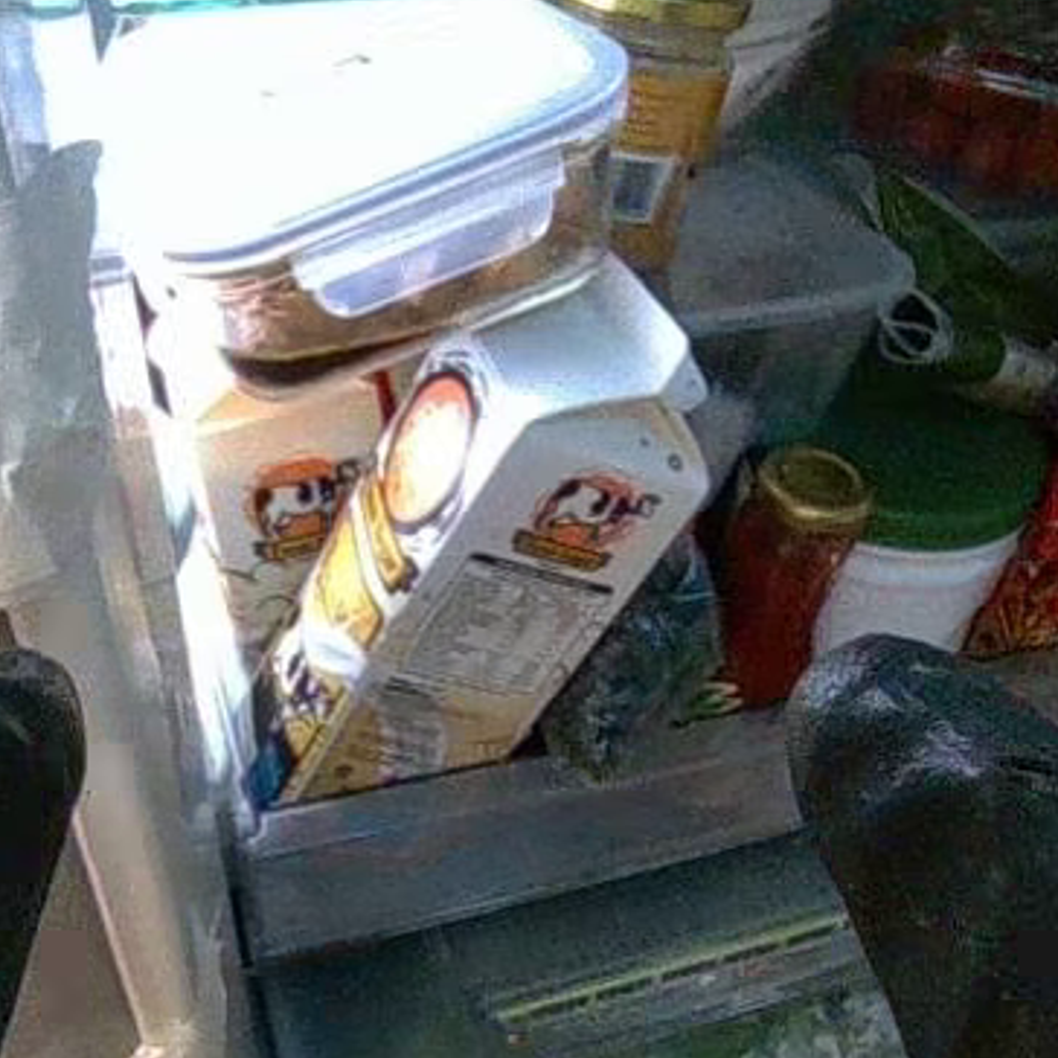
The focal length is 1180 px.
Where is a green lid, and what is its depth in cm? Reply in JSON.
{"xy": [951, 463], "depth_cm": 41.8}
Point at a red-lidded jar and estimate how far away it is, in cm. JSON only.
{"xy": [794, 527], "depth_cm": 38.3}
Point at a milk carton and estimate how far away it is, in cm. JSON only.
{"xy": [536, 475], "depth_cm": 32.2}
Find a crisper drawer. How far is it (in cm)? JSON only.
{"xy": [661, 1044], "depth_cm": 47.0}
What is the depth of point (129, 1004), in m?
0.187
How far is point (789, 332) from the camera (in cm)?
38.6
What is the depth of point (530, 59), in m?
0.296
